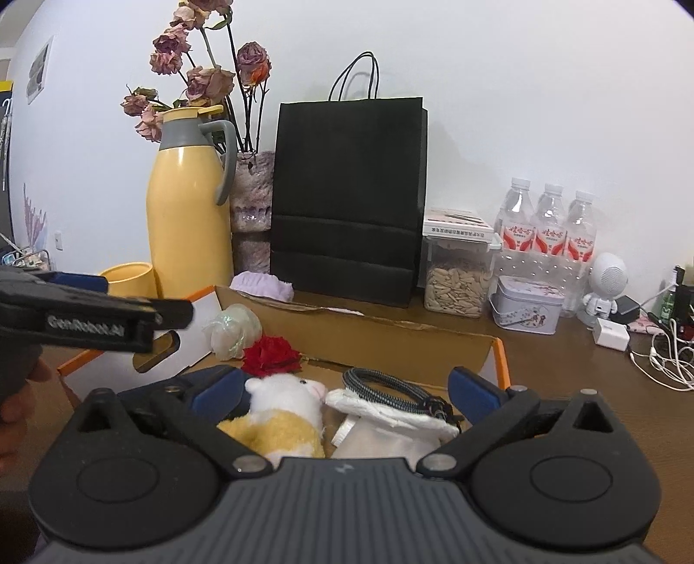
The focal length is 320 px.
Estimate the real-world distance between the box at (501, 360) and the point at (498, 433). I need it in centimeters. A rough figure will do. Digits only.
20

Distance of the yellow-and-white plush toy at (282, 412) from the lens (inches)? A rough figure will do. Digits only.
8

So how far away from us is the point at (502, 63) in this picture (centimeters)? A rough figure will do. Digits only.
42

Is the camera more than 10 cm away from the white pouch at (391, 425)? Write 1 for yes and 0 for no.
1

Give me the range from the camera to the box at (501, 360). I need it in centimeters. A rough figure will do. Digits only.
24

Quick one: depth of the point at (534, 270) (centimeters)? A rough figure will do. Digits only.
48

